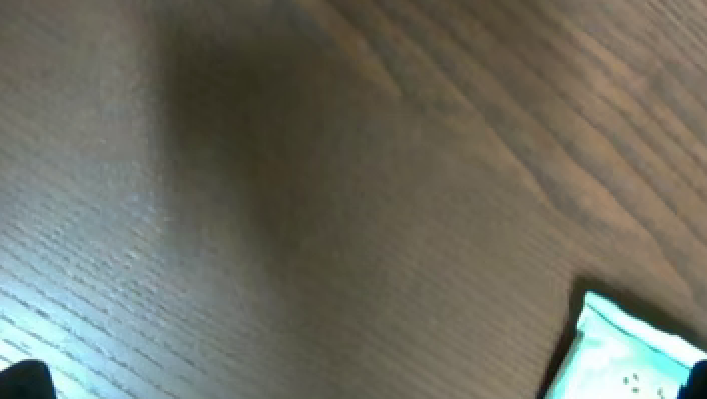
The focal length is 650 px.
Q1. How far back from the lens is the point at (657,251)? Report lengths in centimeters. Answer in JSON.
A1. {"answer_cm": 28.0}

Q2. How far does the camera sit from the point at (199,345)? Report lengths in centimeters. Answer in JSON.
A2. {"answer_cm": 23.0}

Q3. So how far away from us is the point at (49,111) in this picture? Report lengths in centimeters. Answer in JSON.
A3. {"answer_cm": 21.4}

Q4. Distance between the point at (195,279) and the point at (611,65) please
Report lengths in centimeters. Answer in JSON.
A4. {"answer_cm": 18.8}

